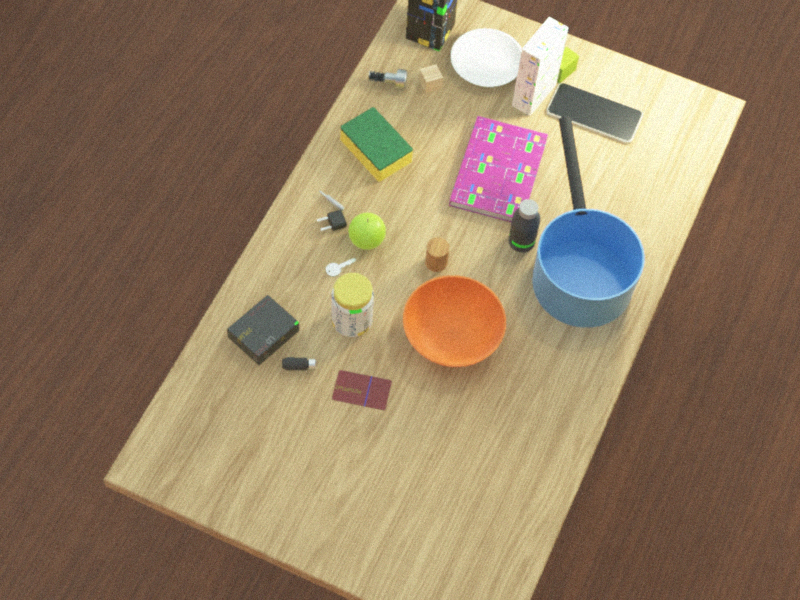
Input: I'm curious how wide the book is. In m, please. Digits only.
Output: 0.13
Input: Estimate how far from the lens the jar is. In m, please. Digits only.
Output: 2.27
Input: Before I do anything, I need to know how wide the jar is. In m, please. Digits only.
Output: 0.06
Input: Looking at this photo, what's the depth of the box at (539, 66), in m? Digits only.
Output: 2.47
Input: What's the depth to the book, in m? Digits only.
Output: 2.51
